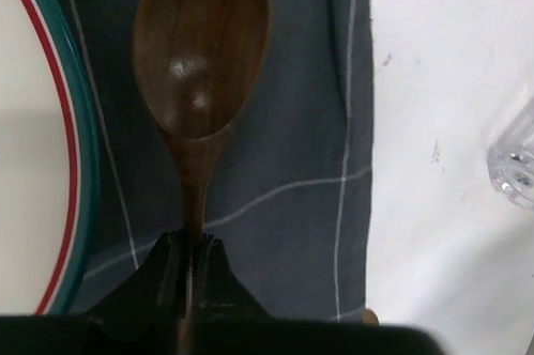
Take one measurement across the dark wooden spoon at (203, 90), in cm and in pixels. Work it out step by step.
Real size ≈ 3.1 cm
Opposite edges: (134, 67), (243, 104)
Size in the image = √((243 − 134)² + (104 − 67)²) = 115 px
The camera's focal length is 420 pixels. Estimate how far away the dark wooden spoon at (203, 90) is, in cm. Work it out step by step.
Depth = focal length × real size ÷ size in the image = 420 × 3.1 ÷ 115 = 11.3 cm
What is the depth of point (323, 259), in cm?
20.5
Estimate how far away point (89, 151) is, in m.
0.11
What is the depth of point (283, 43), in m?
0.15
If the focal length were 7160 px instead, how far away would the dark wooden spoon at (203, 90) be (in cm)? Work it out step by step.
Depth = focal length × real size ÷ size in the image = 7160 × 3.1 ÷ 115 = 193.0 cm
